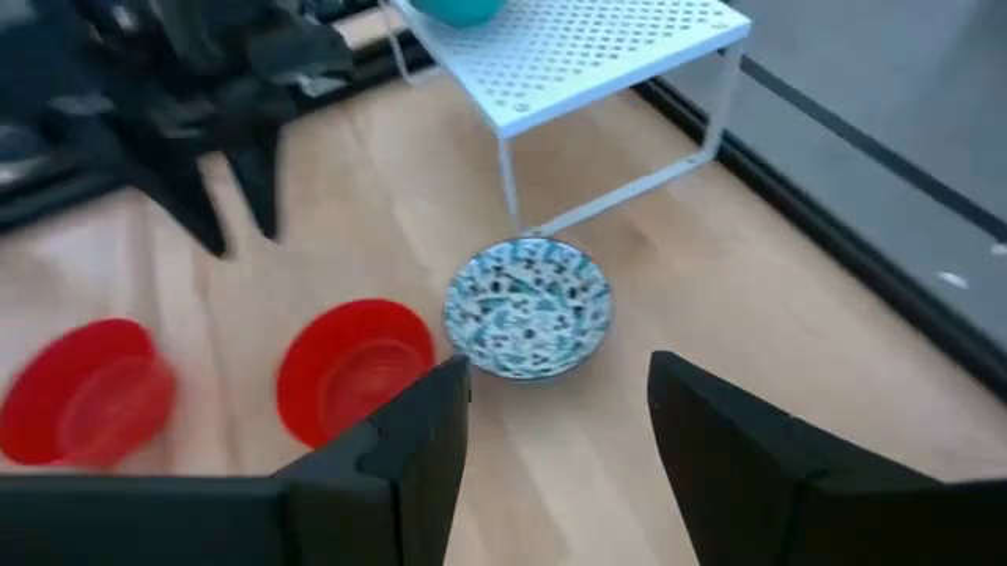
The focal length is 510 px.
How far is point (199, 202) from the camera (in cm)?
28.1
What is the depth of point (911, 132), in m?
1.653
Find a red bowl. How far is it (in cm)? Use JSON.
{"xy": [357, 359], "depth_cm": 41.0}
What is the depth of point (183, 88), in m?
0.238
